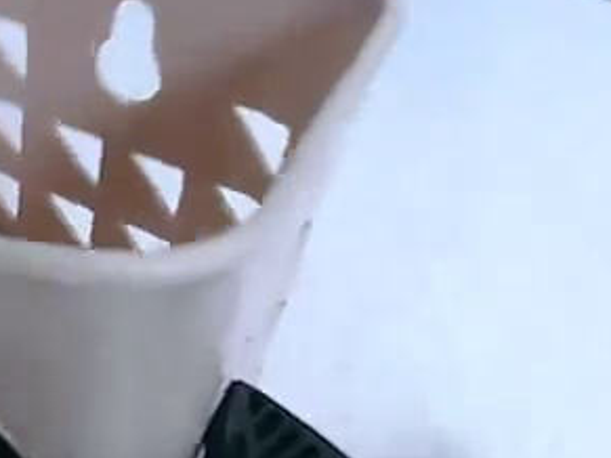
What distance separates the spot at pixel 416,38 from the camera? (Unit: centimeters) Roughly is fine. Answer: about 35 cm
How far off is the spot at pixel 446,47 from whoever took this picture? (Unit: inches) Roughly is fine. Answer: about 14 in
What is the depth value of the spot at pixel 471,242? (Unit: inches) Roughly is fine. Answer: about 13 in
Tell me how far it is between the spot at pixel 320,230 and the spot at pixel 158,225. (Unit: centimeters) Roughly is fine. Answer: about 12 cm
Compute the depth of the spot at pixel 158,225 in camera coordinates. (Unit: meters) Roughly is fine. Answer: about 0.19 m
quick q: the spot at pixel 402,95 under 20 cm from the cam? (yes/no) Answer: no
